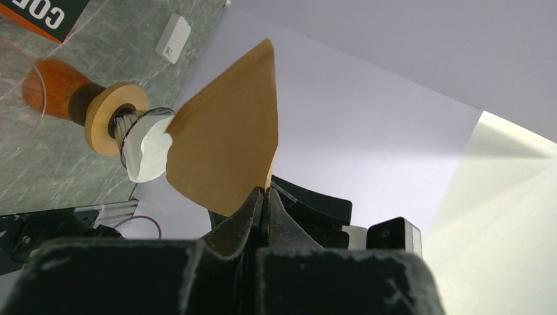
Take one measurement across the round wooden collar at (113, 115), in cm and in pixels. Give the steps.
Physical size: about 11.3 cm
Edges: (91, 148), (134, 84)
Size in the image = sqrt((134 - 91)^2 + (148 - 84)^2) = 77 px
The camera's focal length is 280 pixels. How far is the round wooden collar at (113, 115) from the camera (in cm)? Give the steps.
Distance from the camera = focal length * physical size / size in the image = 280 * 11.3 / 77 = 41.1 cm
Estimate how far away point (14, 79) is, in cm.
40.0
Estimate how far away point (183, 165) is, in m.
0.206
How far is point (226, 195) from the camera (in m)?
0.182
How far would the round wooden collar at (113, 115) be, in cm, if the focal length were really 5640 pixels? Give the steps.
Distance from the camera = focal length * physical size / size in the image = 5640 * 11.3 / 77 = 827.7 cm
